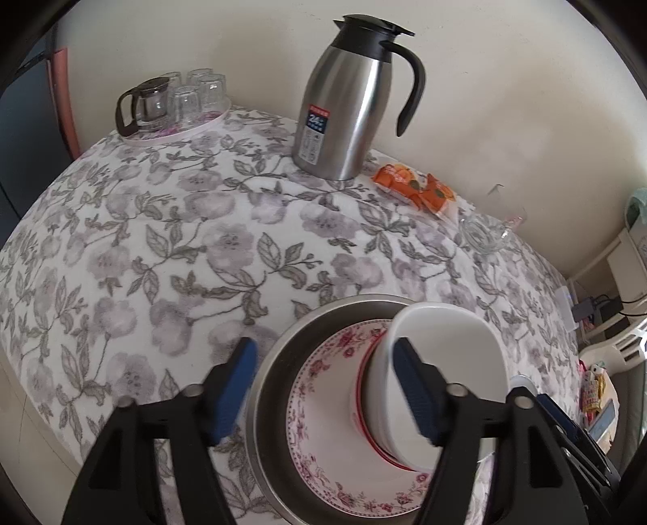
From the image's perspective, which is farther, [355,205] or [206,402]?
[355,205]

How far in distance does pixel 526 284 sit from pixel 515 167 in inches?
10.31

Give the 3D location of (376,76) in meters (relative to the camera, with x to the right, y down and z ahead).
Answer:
(0.073, -0.272, 0.247)

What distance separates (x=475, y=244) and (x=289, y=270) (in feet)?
1.081

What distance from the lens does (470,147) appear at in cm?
41.0

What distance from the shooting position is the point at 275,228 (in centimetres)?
30.9

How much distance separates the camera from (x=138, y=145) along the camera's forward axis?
338 mm

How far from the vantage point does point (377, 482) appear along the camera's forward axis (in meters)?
0.153

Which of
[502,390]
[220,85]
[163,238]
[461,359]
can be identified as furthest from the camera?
[220,85]

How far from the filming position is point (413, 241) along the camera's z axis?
353mm

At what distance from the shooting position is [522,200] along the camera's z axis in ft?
1.435

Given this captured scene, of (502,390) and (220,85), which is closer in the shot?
(502,390)

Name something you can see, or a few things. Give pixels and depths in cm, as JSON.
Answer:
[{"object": "floral tablecloth", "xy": [162, 250], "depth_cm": 25.5}, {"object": "pink-flowered plate", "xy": [320, 408], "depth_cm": 18.4}, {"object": "small teapot", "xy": [152, 105], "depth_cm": 32.8}, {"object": "steel pan", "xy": [275, 364], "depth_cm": 17.6}, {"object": "white square bowl", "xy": [445, 351], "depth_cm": 16.7}, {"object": "steel thermos jug", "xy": [344, 101], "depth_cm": 27.5}]

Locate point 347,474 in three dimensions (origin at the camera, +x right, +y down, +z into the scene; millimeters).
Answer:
(20, 162, 156)

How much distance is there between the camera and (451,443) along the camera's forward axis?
50mm

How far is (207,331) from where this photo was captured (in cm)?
22.7

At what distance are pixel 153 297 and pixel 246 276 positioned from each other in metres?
0.112

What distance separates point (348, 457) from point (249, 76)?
69.8cm
